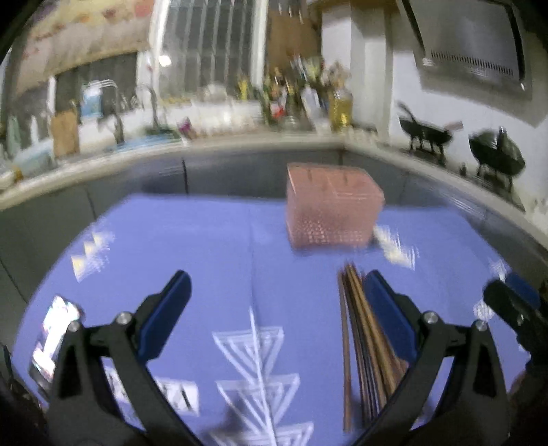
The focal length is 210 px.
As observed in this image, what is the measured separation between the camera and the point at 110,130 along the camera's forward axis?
79.0 cm

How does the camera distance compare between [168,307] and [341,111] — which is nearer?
[168,307]

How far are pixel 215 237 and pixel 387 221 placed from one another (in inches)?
15.64

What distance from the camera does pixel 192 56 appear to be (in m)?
1.017

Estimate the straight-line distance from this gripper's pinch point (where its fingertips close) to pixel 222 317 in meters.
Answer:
0.142

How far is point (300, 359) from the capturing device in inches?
7.28

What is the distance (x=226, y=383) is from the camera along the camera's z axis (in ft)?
0.507

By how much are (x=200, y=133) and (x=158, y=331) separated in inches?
30.84

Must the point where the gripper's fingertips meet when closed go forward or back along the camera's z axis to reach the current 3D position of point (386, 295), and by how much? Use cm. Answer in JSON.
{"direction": "back", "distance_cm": 4.8}

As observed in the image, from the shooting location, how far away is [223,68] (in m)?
1.167

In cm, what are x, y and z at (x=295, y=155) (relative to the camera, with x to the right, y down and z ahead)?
(8.1, -26.5, 85.7)

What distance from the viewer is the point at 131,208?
0.447 meters

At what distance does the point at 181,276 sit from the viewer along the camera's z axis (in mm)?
99

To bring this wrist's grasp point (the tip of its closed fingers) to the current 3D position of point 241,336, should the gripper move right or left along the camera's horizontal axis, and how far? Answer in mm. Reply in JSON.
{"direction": "left", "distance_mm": 38}

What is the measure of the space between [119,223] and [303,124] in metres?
0.940

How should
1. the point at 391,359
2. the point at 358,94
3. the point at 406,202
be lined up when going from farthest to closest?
the point at 358,94
the point at 406,202
the point at 391,359

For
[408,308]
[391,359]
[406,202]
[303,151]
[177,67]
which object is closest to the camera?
[408,308]

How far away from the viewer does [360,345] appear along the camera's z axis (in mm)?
192

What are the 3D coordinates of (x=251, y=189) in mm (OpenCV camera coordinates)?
(-97, -111, 815)

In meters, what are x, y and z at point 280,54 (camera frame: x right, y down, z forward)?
(0.029, -1.158, 1.162)

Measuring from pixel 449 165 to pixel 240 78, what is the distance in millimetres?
1390

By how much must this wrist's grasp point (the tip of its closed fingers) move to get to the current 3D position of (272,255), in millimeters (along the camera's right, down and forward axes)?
(-6, 24, 205)

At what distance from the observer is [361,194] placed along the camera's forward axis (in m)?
0.363

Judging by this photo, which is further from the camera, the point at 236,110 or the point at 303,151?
the point at 236,110

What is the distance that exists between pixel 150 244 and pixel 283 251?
23.8 cm

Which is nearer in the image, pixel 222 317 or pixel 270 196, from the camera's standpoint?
pixel 222 317

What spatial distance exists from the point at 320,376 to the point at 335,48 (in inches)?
67.50
